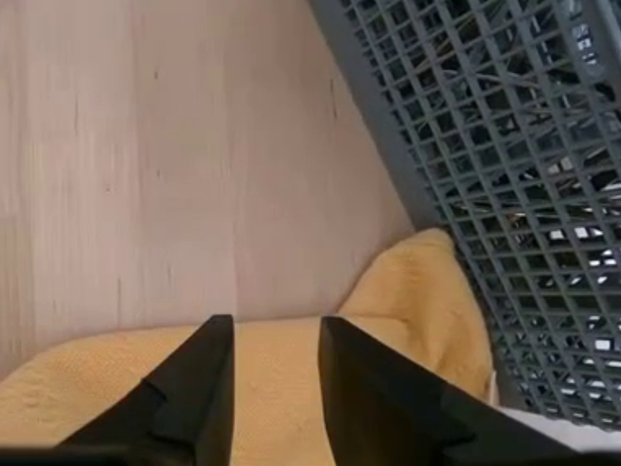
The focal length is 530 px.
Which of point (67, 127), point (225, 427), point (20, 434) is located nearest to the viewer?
point (225, 427)

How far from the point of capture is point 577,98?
227 millimetres

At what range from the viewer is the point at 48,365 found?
0.194 m

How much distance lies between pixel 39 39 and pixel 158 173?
0.258 feet

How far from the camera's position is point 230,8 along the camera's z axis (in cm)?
27.8

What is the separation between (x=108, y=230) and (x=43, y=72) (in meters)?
0.076

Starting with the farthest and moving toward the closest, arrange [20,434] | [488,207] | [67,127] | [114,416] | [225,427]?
[488,207]
[67,127]
[20,434]
[225,427]
[114,416]

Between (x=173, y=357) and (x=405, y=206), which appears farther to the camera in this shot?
(x=405, y=206)

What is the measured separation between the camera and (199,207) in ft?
0.832

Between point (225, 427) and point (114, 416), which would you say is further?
point (225, 427)

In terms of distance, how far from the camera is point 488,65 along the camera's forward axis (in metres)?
0.246

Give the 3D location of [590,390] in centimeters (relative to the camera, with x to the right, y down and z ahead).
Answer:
(14.0, 8.0, 28.8)

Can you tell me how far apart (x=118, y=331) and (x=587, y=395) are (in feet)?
0.781

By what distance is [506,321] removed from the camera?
0.999 ft

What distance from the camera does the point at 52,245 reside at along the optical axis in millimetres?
213

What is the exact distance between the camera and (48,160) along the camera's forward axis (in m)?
0.217

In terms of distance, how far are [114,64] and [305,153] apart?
0.109 m

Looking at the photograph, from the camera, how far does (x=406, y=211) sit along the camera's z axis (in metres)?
0.321

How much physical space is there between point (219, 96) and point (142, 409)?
226 millimetres

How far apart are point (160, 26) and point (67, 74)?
54 mm

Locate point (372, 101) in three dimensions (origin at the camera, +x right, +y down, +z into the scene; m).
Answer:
(0.033, -0.073, 0.304)

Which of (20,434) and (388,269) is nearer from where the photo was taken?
(20,434)

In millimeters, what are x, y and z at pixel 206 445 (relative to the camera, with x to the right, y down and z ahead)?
(-12, 25, 61)
